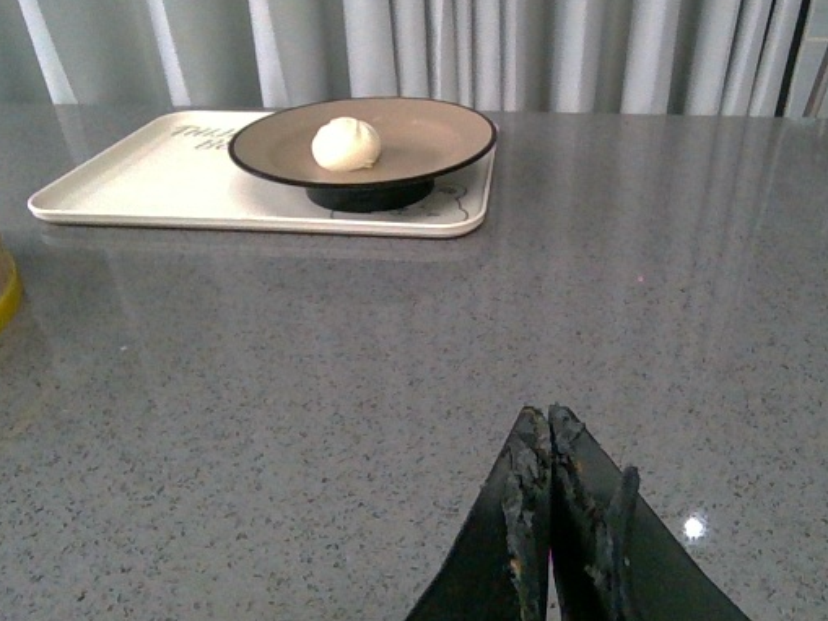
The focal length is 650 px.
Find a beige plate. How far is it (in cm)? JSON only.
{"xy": [431, 138], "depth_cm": 60.9}
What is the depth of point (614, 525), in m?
0.071
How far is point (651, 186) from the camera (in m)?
0.599
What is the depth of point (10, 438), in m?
0.318
